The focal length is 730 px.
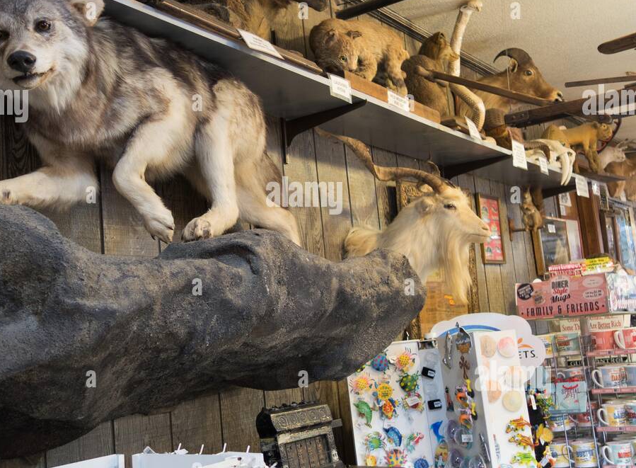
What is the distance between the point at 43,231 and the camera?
132cm

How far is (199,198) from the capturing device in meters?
2.40

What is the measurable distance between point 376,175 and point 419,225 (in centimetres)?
30

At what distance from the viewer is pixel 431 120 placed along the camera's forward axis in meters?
3.26

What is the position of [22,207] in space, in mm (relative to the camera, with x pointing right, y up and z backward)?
(-568, 52, -1385)

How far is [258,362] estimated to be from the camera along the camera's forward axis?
206 centimetres

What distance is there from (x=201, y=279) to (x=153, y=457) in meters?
0.44

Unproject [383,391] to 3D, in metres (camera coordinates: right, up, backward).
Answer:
(0.24, -0.56, -2.61)

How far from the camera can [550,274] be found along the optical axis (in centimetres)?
400

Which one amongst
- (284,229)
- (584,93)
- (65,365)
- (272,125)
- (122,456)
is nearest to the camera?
(65,365)

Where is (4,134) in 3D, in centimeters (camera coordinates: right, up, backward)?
(-81, 26, -186)

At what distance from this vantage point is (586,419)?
3223 mm

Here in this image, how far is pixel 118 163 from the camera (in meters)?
1.84

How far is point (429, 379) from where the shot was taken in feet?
8.72

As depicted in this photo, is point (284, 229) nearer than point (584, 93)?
Yes

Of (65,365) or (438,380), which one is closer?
(65,365)

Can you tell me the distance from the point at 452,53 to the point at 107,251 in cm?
242

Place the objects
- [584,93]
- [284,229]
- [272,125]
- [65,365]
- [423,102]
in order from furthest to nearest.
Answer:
1. [584,93]
2. [423,102]
3. [272,125]
4. [284,229]
5. [65,365]

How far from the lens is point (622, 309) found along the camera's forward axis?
352 centimetres

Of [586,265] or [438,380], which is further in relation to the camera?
[586,265]

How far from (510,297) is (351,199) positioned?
161 centimetres

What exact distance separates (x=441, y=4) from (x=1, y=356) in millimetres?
3212

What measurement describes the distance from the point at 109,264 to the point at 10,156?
63 centimetres
